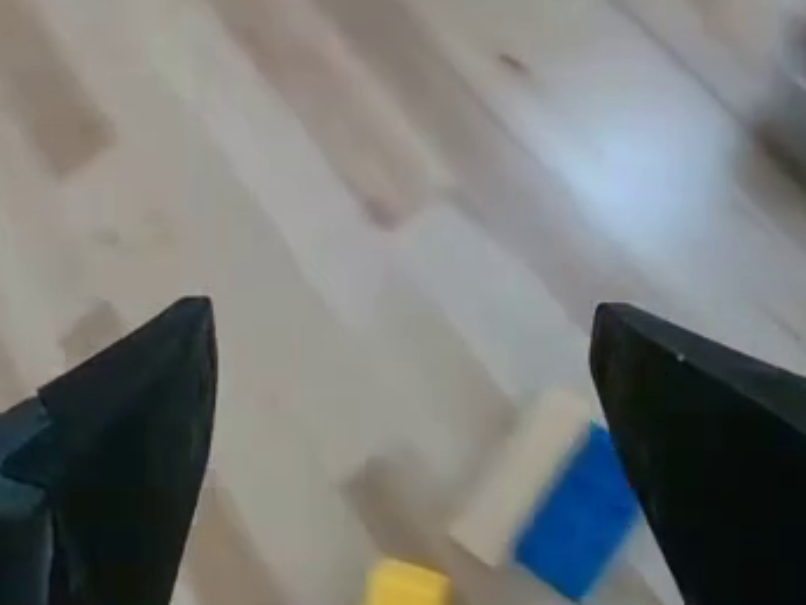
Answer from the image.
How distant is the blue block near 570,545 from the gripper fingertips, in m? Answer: Around 0.240m.
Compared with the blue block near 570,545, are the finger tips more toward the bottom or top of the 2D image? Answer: Top.
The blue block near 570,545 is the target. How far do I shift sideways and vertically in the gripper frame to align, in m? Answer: Right by 0.081m, down by 0.178m.
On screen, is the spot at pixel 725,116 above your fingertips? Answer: Yes.
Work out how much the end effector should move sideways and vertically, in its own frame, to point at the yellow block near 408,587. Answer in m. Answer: Right by 0.018m, down by 0.202m.
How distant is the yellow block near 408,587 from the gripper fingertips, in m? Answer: Around 0.247m.
